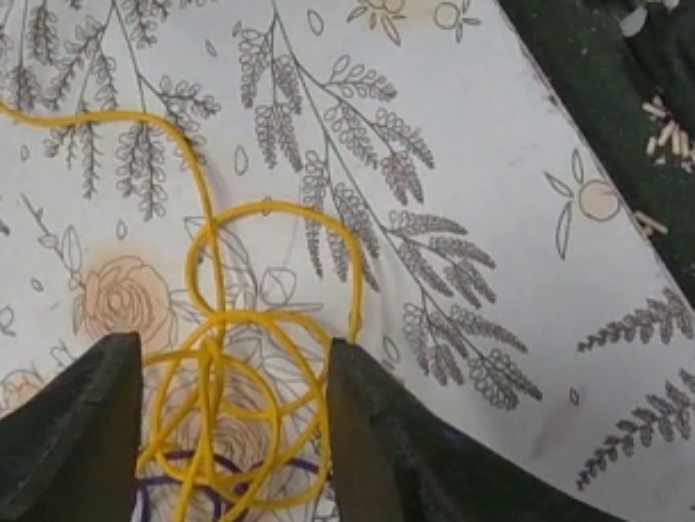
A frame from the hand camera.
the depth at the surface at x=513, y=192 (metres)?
About 0.195 metres.
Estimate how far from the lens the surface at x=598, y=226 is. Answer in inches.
About 7.5 inches.
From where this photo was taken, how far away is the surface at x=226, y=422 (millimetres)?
About 213 millimetres.
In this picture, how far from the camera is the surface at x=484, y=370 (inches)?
About 7.7 inches.
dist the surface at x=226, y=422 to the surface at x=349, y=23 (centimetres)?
About 9.8 centimetres.
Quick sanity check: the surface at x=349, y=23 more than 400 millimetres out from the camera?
No.
